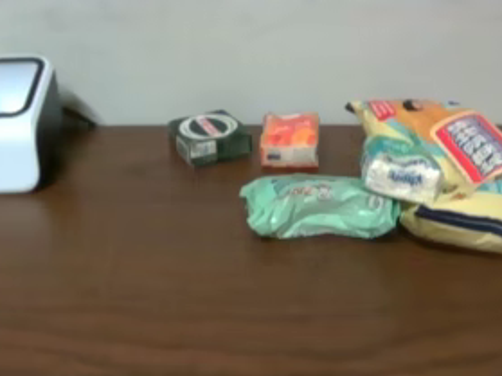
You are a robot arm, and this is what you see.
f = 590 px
(1) Okay, the yellow snack bag versus the small dark green box at pixel [209, 135]: which one's closer to the camera?
Solution: the yellow snack bag
(2) Is the width of the small dark green box at pixel [209, 135] above 3.4 cm? Write 1 for yes and 0 for no.
Solution: 1
(3) Need to know how long the teal packet is before moving on. In cm, please.
Solution: 10.5 cm
(4) Is the width of the teal packet above 8 cm? Write 1 for yes and 0 for no.
Solution: 0
